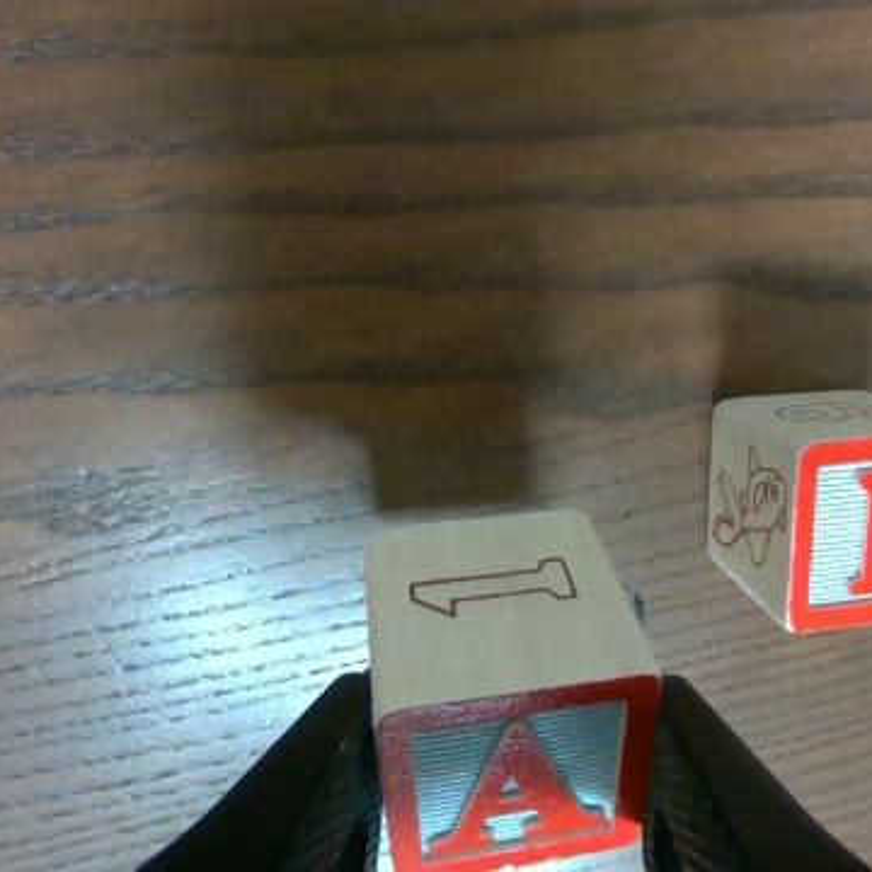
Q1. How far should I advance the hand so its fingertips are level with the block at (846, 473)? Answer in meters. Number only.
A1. 0.027

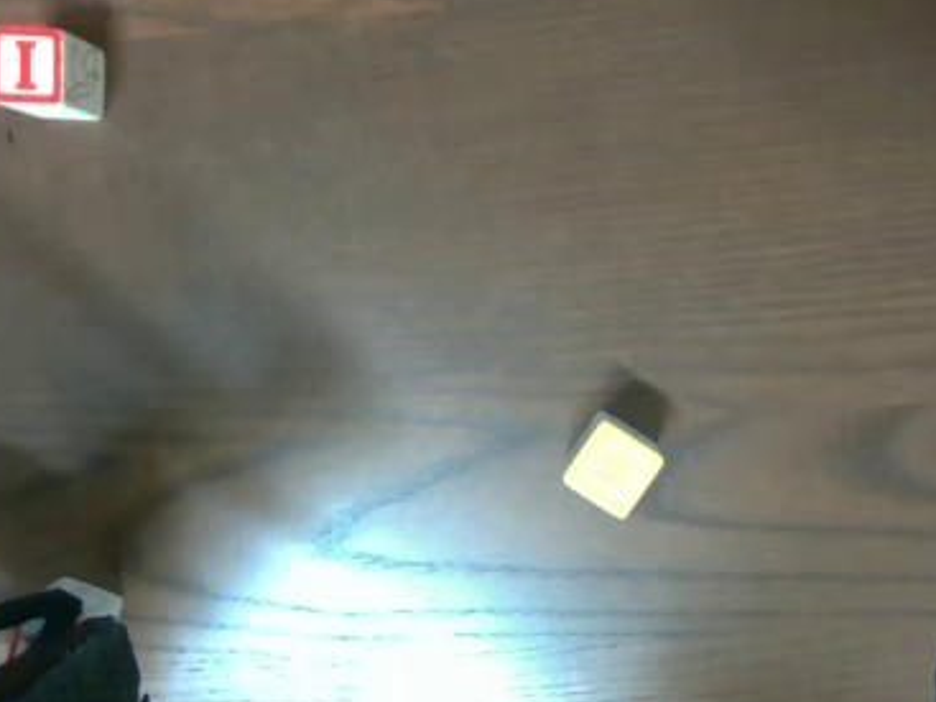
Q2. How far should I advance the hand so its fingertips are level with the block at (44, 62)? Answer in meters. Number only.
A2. 0.272

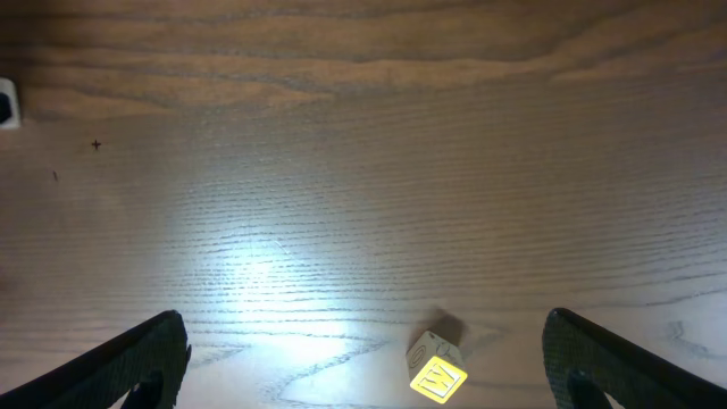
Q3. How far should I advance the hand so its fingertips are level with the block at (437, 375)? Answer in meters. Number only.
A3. 0.108

